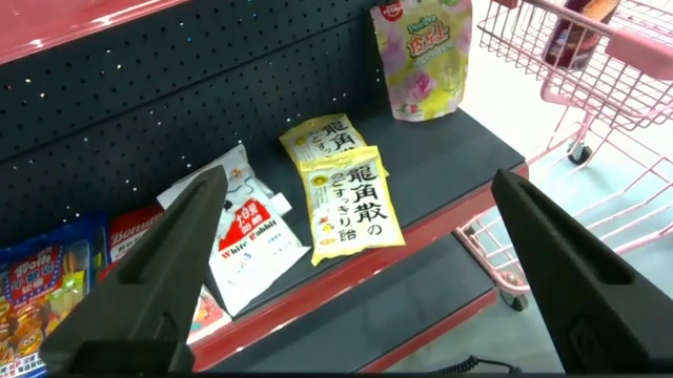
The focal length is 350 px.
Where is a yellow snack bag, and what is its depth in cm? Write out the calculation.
Position in the image: (351, 211)
Edge pixels: (309, 212), (388, 194)
Size in the image = √((388 - 309)² + (212 - 194)²) = 81 px
Actual size ≈ 12.0 cm
Depth = focal length × actual size / size in the image = 350 × 12.0 / 81 = 51.9 cm
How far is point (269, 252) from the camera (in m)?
0.486
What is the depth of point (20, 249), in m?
0.533
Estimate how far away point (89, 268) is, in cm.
50.3
